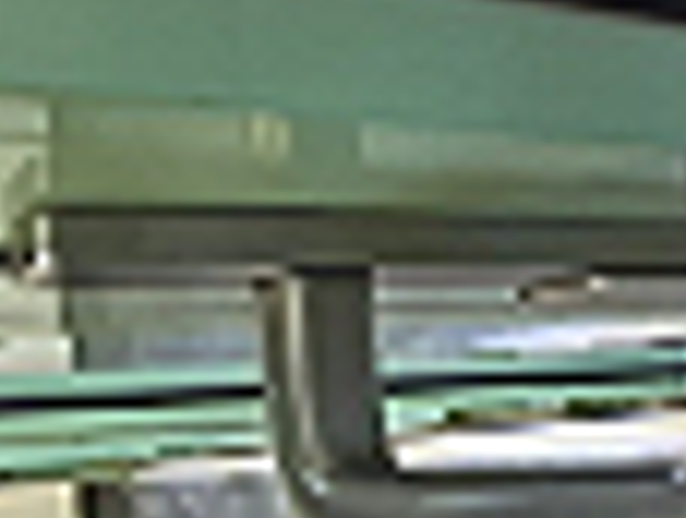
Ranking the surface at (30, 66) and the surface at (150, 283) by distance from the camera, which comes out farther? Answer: surface at (150, 283)
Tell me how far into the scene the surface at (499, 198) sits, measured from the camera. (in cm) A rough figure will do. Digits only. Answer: 20
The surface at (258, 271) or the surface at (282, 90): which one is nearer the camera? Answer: surface at (282, 90)
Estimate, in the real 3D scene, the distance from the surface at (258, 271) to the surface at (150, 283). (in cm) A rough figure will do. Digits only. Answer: 2
